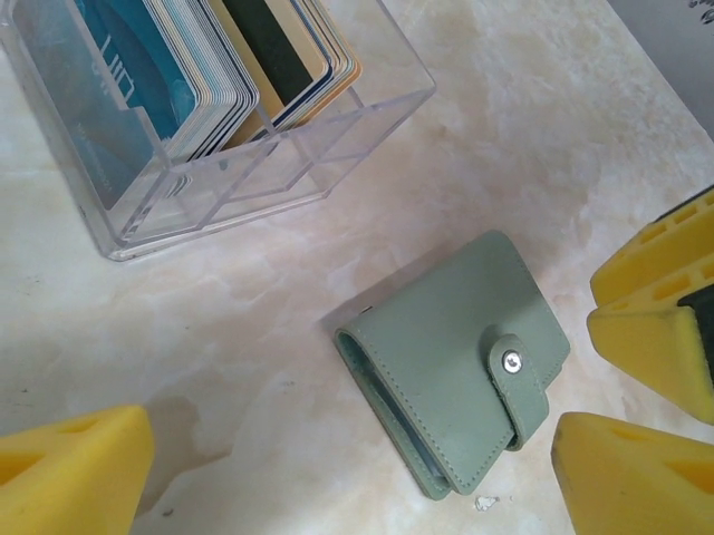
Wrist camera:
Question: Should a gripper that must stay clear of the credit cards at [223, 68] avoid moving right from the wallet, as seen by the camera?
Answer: No.

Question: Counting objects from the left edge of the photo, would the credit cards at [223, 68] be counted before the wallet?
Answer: Yes.

